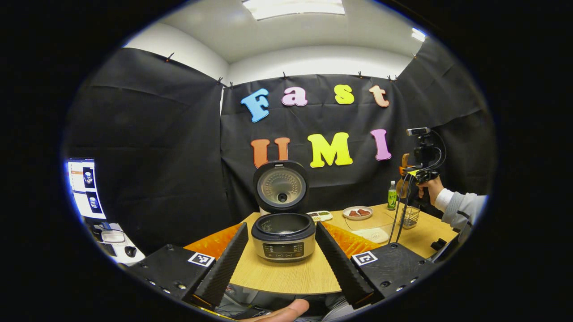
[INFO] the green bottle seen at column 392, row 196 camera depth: 646 millimetres
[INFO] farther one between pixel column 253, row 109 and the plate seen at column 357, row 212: Pixel column 253, row 109
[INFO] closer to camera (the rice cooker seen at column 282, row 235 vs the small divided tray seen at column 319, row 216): The rice cooker
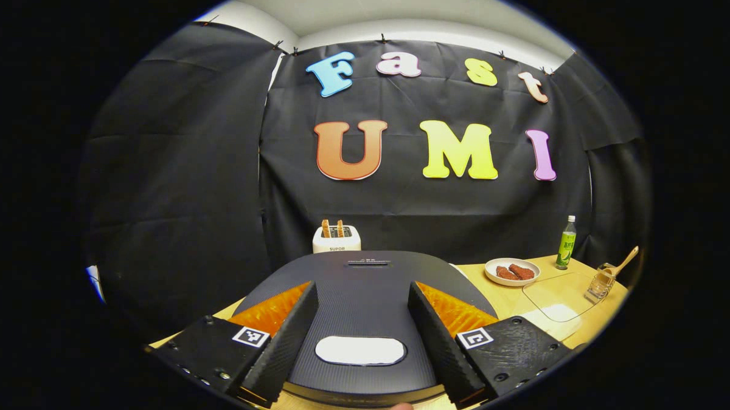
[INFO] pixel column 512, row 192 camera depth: 627 millimetres
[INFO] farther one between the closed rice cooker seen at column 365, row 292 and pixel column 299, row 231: Pixel column 299, row 231
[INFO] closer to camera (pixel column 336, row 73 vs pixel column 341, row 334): Pixel column 341, row 334
